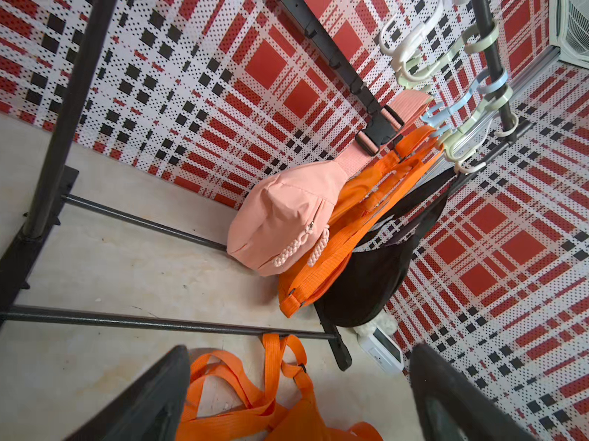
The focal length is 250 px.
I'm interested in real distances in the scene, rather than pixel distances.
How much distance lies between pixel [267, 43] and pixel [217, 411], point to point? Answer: 60.9 centimeters
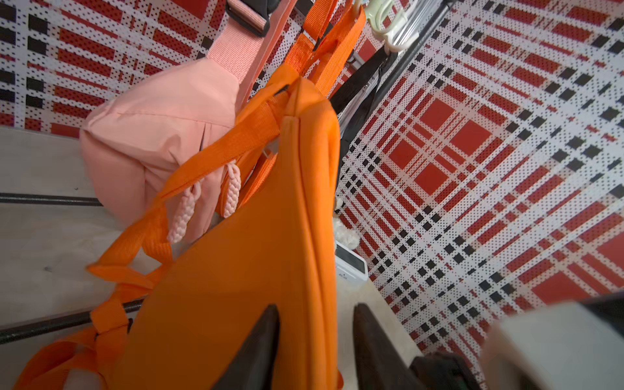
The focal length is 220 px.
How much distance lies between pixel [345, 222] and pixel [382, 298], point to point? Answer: 27.2 centimeters
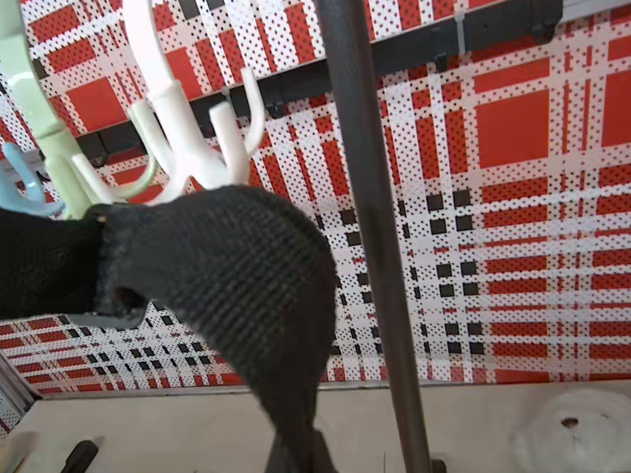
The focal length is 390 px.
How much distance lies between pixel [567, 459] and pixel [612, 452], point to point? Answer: 3.8 centimeters
